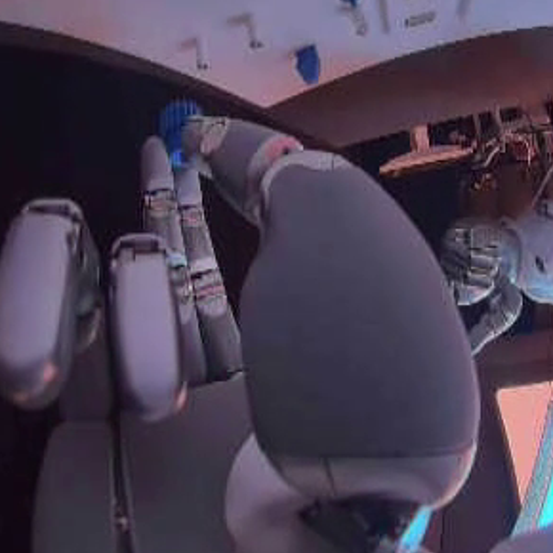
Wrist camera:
Input: Pick the farther one: pixel 86,52 or pixel 470,82.
Output: Pixel 470,82
Input: Can you tell how far pixel 277,65 is from the camera?
Output: 196 millimetres
Input: What's the range from the camera to pixel 52,4?
Output: 65 millimetres
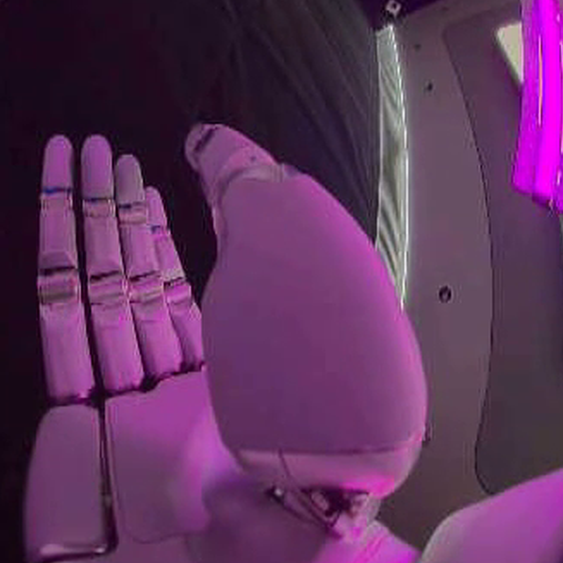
Input: Pick the farther one: pixel 248,93 or pixel 352,11.
Output: Pixel 352,11
Input: Can you tell how far pixel 279,85 is from the camera?
Output: 788 millimetres
Input: What's the range from the camera to pixel 302,143?
Output: 898 millimetres
